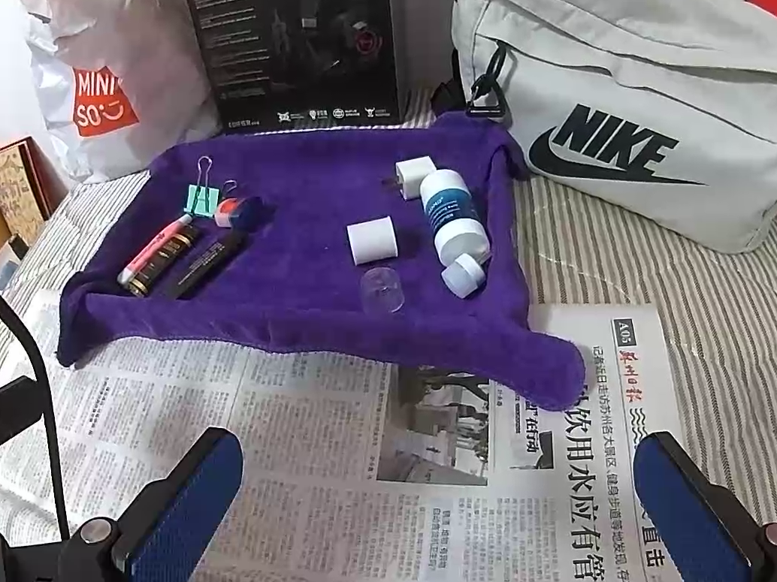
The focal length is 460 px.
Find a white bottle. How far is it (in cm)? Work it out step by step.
Position in the image: (448, 201)
Endpoints: (430, 226), (474, 211)
Size in pixels = √((474 - 430)² + (226 - 211)²) = 46 px
True size ≈ 3.2 cm
Distance from the camera = focal length × true size / size in pixels = 460 × 3.2 / 46 = 32.0 cm
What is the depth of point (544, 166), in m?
0.37
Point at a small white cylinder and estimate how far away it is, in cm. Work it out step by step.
Position in the image: (373, 242)
Endpoints: (350, 246), (395, 235)
Size in pixels = √((395 - 350)² + (246 - 235)²) = 46 px
True size ≈ 3.2 cm
Distance from the camera = focal length × true size / size in pixels = 460 × 3.2 / 46 = 32.0 cm
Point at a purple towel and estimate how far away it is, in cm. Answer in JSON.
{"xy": [288, 293], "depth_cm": 31.7}
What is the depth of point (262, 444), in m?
0.25
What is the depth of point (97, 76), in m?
0.33
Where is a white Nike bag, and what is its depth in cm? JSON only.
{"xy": [648, 89], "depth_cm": 28.9}
